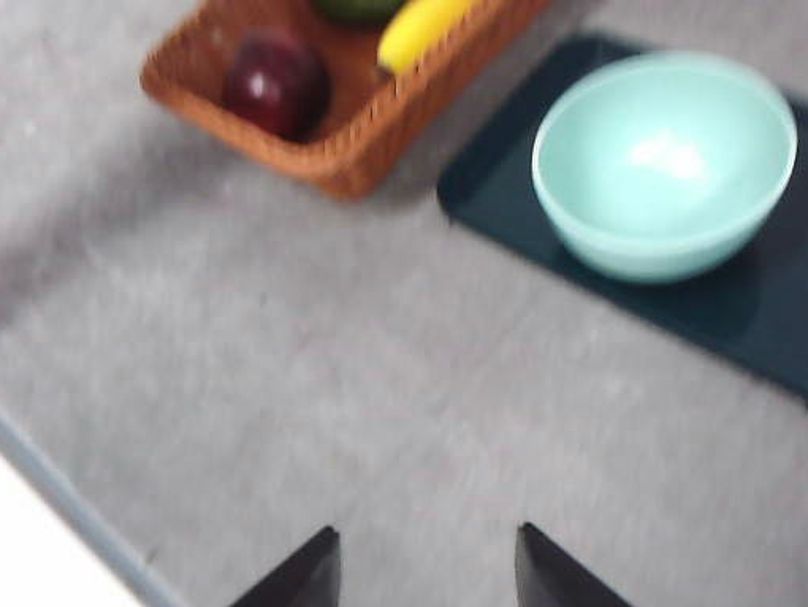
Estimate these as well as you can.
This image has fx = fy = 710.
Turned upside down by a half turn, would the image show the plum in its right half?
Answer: yes
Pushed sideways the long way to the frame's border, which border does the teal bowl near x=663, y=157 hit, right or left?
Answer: left
